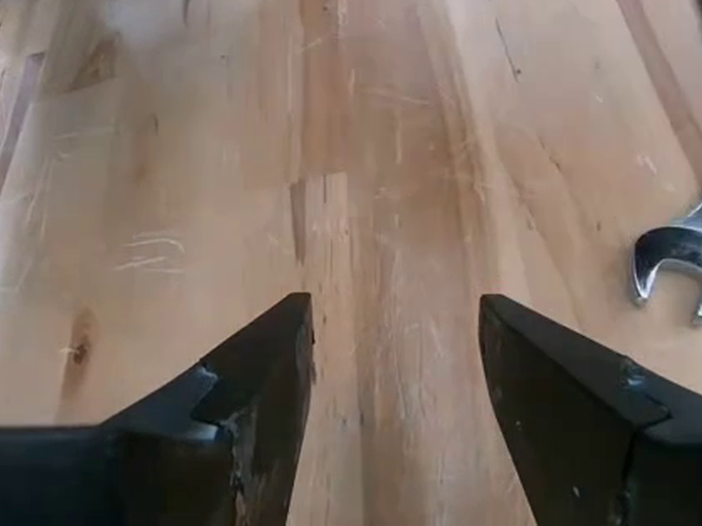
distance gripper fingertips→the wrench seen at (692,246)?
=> The gap from the gripper tips to the wrench seen at (692,246) is around 0.070 m.
